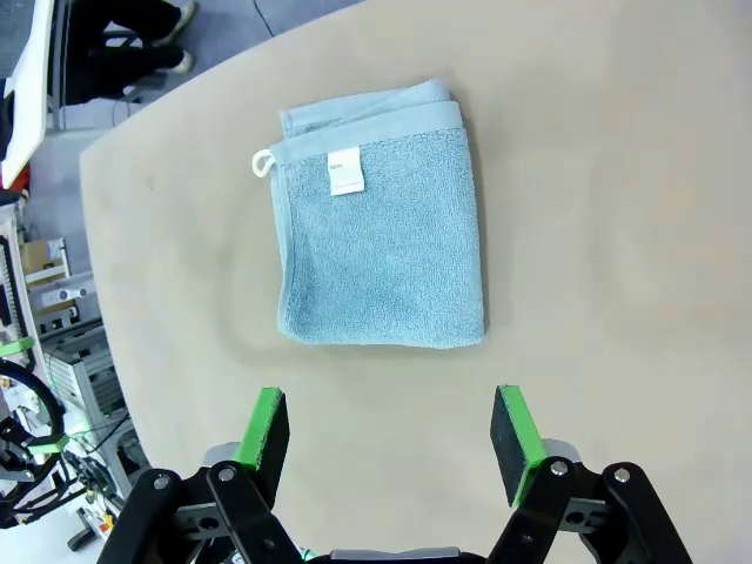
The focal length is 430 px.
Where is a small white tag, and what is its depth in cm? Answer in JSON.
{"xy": [346, 175], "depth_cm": 32.0}
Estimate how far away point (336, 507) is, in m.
0.45
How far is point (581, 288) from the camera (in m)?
0.27
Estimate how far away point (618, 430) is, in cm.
27.0
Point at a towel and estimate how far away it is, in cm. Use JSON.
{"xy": [374, 190], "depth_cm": 31.4}
